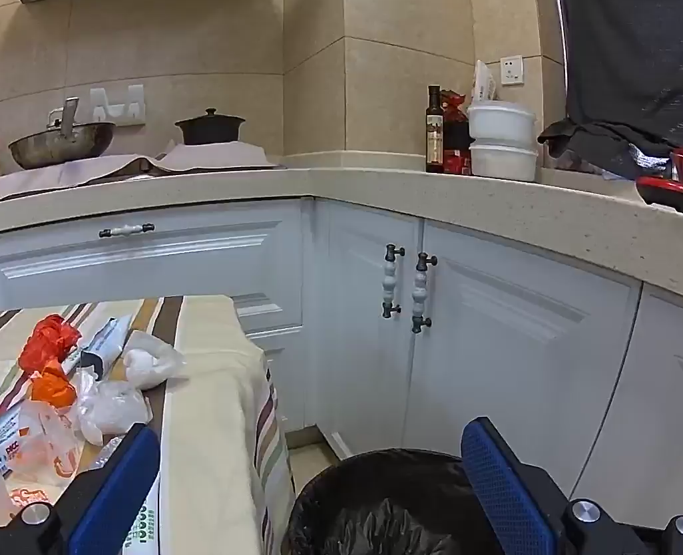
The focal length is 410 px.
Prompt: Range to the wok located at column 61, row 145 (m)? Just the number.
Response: 0.786

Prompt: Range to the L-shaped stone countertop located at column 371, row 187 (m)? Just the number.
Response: 0.648

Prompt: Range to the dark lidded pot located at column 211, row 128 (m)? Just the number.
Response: 1.012

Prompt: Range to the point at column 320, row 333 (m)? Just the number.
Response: 0.983

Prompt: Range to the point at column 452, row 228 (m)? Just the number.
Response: 0.521

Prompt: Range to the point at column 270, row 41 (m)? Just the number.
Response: 1.293

